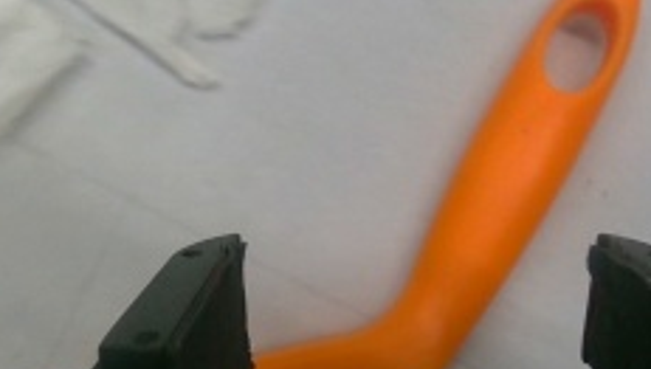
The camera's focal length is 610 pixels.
Question: i need the depth for point (1, 291)
I need it in centimetres.
Answer: 17.1 centimeters

Question: distance from camera to the orange handle located at (500, 195) in centimetres?
Answer: 14.4 centimeters

Question: Along the viewing direction, how far away is point (505, 60) in centimetres?
Answer: 16.2 centimeters

Question: Find the real distance, not the image one, between point (116, 133) and the orange handle located at (500, 195). I need it in centimetres.
Answer: 10.4 centimeters

Question: From where the camera stands, is point (432, 240) or point (125, 21) closer?
Answer: point (432, 240)

Question: Tell me the distance from the viewpoint to point (116, 133). I need it in centimetres.
Answer: 17.3 centimeters

Question: Determine whether point (71, 111) or point (159, 364) is closer to the camera.
Answer: point (159, 364)

Question: Roughly how far is point (432, 240) from point (1, 291) in the actual scene in centimetres?
Answer: 11.8 centimeters

